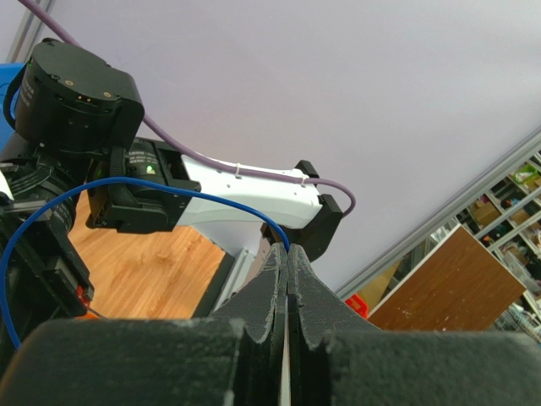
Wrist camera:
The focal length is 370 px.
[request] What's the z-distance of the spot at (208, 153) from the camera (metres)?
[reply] 0.935
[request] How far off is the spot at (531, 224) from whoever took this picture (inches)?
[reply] 161.0
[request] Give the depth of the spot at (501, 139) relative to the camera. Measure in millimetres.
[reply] 782
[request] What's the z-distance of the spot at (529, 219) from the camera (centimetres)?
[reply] 411.1
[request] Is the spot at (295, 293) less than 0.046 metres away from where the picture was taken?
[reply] nope
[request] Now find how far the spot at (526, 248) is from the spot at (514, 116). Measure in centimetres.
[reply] 422.9
